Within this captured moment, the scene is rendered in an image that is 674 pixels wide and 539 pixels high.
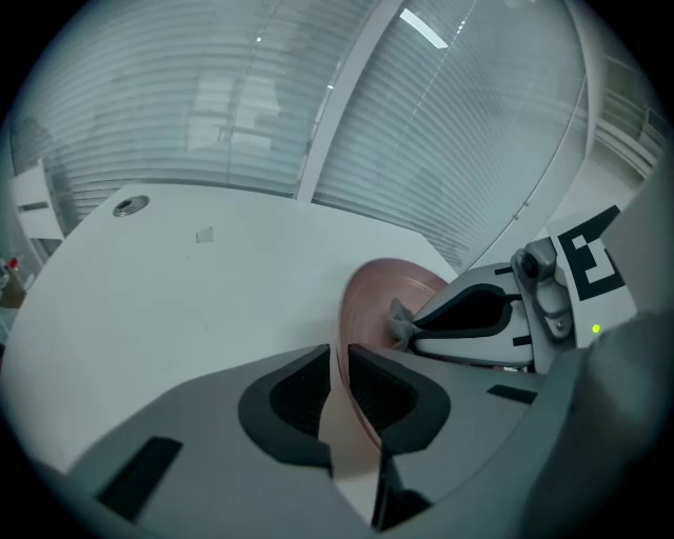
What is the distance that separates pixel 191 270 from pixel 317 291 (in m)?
0.130

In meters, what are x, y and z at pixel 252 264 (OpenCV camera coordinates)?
(-0.091, -0.004, 0.157)

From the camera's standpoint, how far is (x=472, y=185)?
1.323 ft

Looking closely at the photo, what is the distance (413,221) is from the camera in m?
0.462

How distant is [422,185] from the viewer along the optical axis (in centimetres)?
37.6

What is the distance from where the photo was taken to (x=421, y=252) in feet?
1.191

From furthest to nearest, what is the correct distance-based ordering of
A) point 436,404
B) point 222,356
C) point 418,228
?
point 418,228
point 222,356
point 436,404

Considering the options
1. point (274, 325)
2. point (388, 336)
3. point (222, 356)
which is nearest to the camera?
point (222, 356)

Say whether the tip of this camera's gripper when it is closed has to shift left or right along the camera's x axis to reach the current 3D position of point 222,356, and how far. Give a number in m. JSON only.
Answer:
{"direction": "left", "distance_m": 0.092}

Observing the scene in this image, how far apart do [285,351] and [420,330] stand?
0.116 metres

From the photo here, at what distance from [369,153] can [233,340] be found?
385 mm

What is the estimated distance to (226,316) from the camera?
0.112 metres

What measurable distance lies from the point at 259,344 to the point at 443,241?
0.704 m

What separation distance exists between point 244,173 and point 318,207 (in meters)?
0.163

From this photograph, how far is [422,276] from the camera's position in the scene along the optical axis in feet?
0.669

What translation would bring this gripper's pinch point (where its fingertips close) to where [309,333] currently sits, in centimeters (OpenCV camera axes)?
(-3.4, 0.4, 2.4)

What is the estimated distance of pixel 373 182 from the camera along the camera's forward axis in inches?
13.61

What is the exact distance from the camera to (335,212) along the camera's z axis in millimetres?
321

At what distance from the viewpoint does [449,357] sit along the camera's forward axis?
0.095m

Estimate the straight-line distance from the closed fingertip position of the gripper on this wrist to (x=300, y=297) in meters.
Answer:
0.069

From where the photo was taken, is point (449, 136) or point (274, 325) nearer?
point (274, 325)

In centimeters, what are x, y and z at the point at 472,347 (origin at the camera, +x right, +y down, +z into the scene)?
(9.5, 5.6, 8.6)

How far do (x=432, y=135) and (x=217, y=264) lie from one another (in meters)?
0.484

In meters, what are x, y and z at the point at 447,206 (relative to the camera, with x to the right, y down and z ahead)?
(0.359, -0.205, 0.448)

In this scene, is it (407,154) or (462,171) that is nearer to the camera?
(407,154)

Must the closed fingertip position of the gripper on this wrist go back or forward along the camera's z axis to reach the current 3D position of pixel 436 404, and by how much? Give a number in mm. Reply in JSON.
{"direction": "back", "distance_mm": 70}
